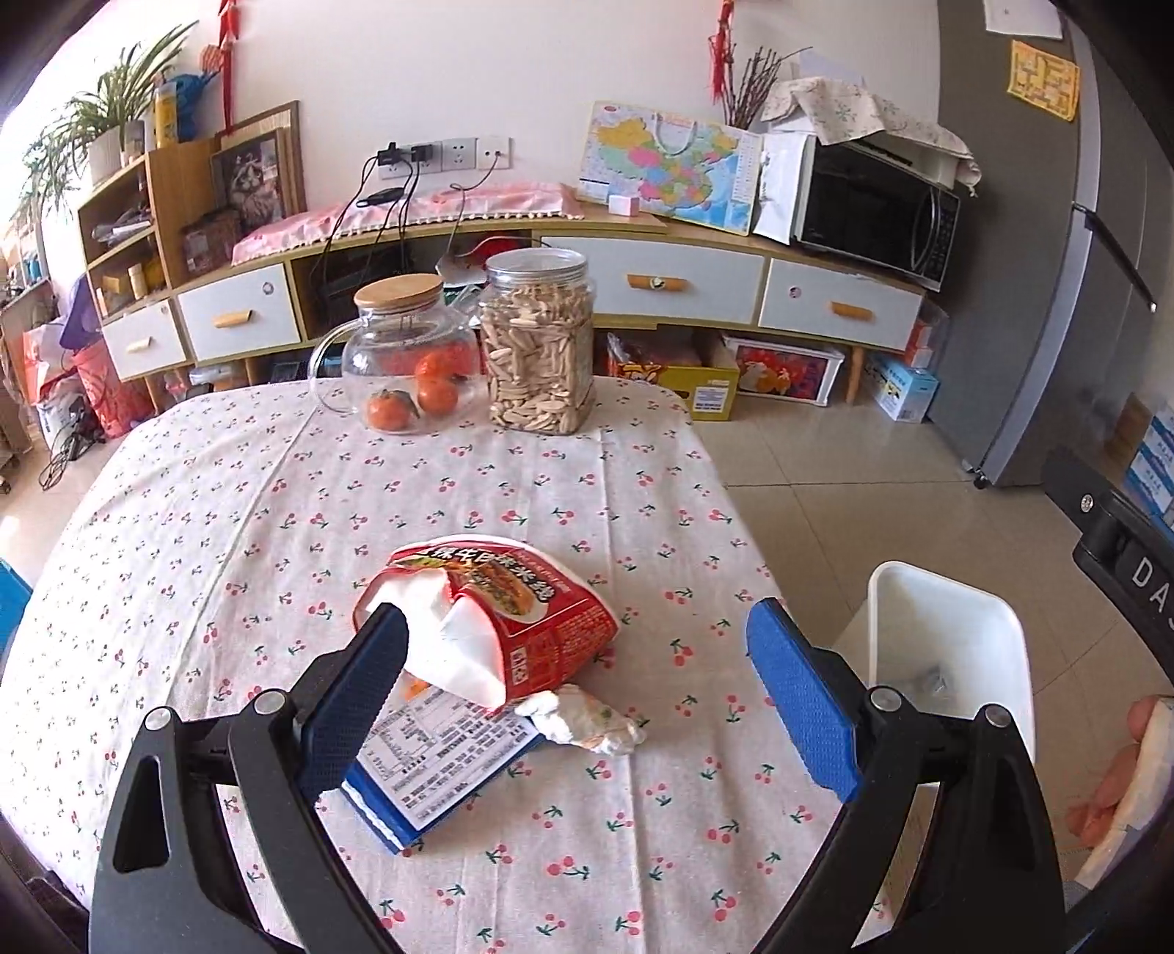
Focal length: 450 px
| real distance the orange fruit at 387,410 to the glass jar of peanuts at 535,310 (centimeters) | 16.3 |
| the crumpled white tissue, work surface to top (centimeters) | 4.3 |
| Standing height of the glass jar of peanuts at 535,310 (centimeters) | 14.6 |
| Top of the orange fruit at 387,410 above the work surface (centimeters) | 3.4 |
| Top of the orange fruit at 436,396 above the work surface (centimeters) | 4.1 |
